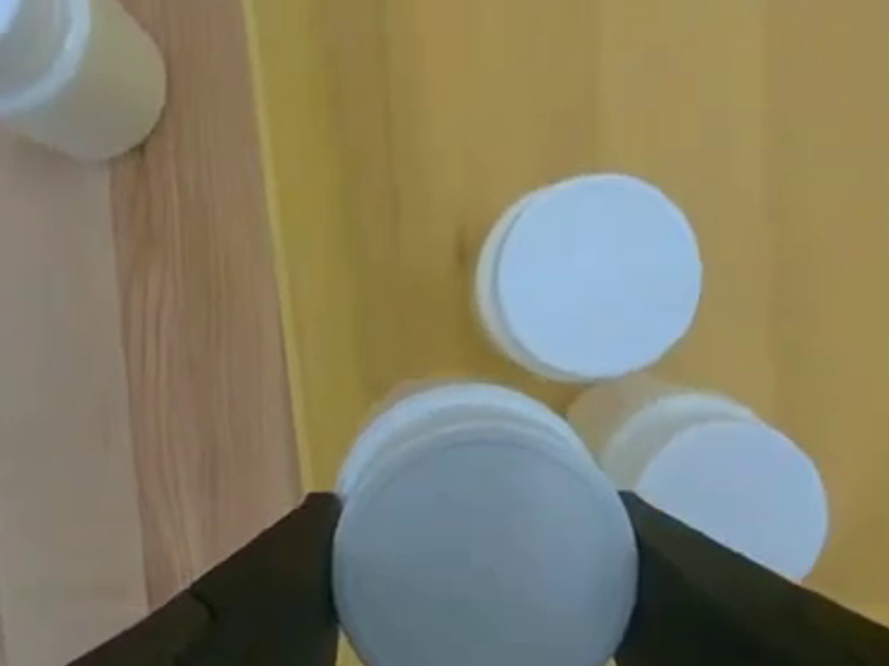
Tell me how far into the scene the round cap located at (x=597, y=267) sits, measured from the camera. (in cm) It's about 13.4 centimeters away.
The round cap located at (x=597, y=267) — how wide is it in reality (cm)? About 3.5 centimeters, judging by the image.
